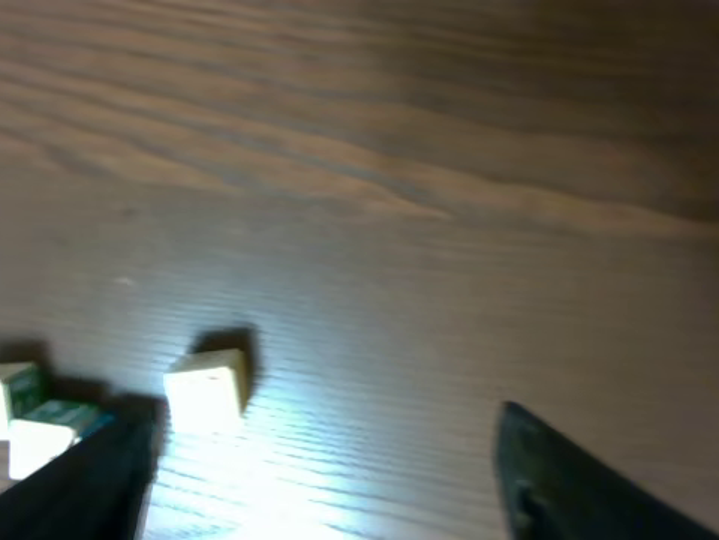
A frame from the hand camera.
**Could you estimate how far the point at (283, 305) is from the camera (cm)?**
Looks like 24.7 centimeters.

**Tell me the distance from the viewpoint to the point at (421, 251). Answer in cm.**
Roughly 24.7 centimeters.

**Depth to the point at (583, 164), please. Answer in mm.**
246 millimeters, roughly.

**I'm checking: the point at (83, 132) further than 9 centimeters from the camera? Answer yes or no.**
yes

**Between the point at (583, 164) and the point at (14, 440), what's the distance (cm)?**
Straight line: 30.7 centimeters.

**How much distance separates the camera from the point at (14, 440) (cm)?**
Somewhere near 21.9 centimeters.

